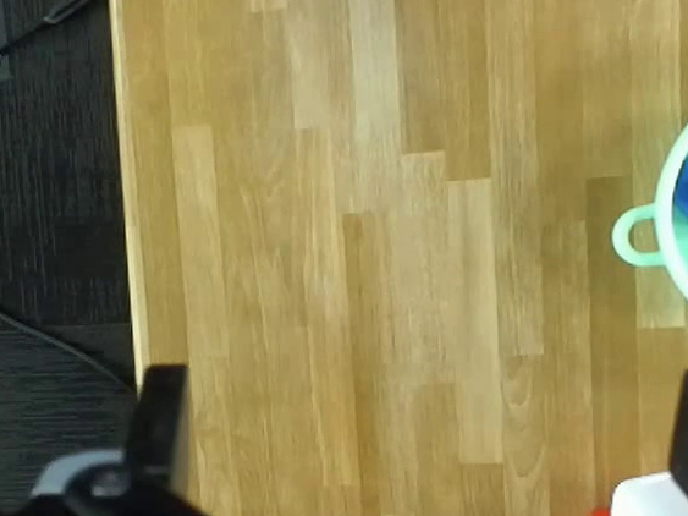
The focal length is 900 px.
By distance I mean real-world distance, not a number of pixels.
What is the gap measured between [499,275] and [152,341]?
23.4cm

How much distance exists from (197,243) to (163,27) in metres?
0.143

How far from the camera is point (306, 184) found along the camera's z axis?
1.907ft

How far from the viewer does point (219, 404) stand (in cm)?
59.9

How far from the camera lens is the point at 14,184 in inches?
54.19

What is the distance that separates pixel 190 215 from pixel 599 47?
274mm

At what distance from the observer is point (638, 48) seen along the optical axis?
1.810 feet

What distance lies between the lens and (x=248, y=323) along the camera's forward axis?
59.3 cm

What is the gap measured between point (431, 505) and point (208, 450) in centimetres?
15.4

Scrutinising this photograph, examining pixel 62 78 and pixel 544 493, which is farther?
pixel 62 78

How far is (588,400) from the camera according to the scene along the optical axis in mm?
579

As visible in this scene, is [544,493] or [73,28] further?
[73,28]

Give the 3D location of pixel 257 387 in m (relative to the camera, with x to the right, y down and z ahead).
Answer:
(-0.059, 0.087, 0.596)

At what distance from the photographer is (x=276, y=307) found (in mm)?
590

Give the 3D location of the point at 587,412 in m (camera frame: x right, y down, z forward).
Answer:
(0.153, 0.098, 0.579)

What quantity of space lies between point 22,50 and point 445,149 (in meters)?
0.993

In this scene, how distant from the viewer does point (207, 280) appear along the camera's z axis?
0.593 m

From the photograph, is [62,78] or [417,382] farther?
[62,78]

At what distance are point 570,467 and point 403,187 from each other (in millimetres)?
209

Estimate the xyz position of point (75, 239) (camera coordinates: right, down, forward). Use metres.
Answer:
(-0.421, -0.030, 1.375)

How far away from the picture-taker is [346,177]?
0.578 meters
